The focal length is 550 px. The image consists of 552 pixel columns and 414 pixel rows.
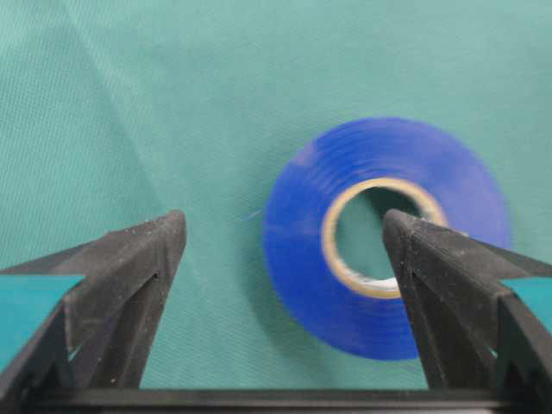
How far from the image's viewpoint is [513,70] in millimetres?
180

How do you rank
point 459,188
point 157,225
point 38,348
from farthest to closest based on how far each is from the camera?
1. point 459,188
2. point 157,225
3. point 38,348

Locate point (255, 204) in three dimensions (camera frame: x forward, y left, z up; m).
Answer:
(0.188, 0.004, -0.001)

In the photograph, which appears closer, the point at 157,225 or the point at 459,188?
the point at 157,225

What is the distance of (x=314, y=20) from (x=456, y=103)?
0.180ft

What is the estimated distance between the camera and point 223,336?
190 millimetres

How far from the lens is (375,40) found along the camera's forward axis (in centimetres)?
18.3

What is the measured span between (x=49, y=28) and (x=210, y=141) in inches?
2.77

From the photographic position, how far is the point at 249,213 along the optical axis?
0.619 ft

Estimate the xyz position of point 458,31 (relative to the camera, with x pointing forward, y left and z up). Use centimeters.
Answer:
(18.1, -6.3, 5.7)

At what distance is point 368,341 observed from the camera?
169 mm

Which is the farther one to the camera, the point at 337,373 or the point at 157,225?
the point at 337,373

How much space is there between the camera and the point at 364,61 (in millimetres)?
184

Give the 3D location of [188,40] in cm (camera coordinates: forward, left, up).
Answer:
(18.9, 2.7, 5.6)

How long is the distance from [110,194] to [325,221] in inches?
3.01

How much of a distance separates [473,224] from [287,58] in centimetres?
8.1

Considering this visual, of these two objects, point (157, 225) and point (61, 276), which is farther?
point (157, 225)

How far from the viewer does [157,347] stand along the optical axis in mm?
192

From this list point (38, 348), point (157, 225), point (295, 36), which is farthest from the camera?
point (295, 36)

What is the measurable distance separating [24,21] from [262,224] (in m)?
0.11

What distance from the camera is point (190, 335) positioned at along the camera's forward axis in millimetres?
191

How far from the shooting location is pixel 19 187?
0.20m

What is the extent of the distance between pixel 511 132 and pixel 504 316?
0.11 metres
